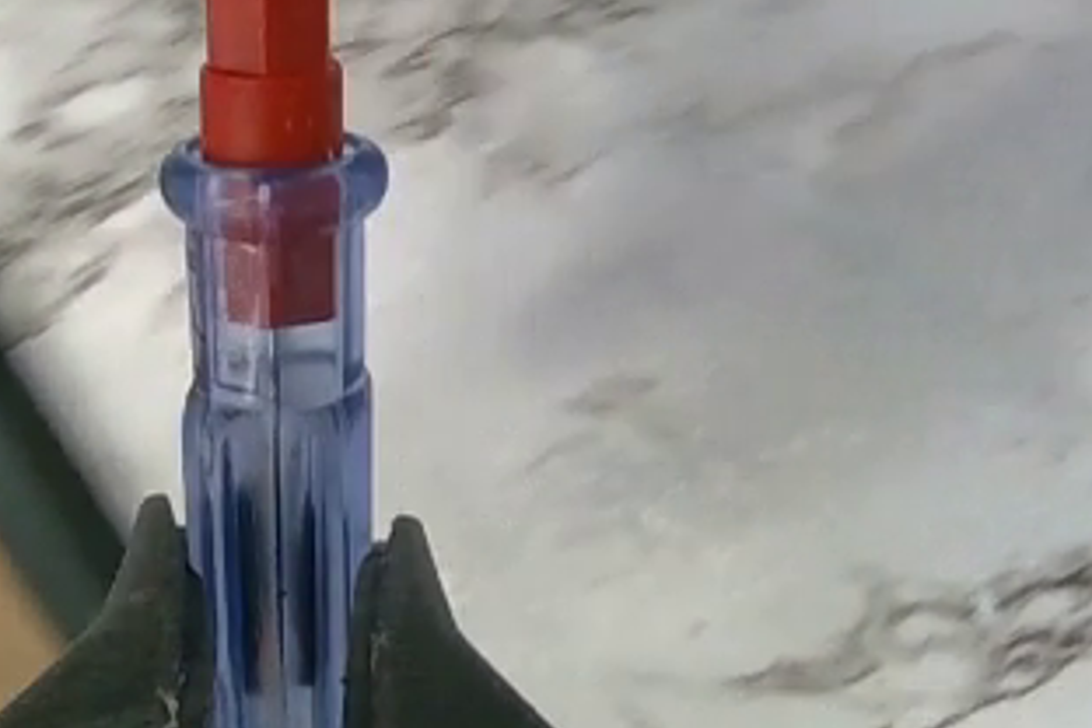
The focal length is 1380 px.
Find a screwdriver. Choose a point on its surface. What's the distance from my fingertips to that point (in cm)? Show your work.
Where the fingertips would meet: at (324, 540), depth: about 14.9 cm
Screwdriver: at (271, 190), depth: about 11.8 cm
Forward = object depth - fingertip depth = 11.8 - 14.9 = -3.1 cm
Right of the fingertips: about -0.3 cm
Down from the fingertips: about -3.4 cm
Distance = sqrt(forward^2 + right^2 + down^2) = sqrt((-3.1)^2 + (-0.3)^2 + (-3.4)^2) = 4.6 cm
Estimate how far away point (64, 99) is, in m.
0.22
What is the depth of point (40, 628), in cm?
24.1
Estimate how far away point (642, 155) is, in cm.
19.4
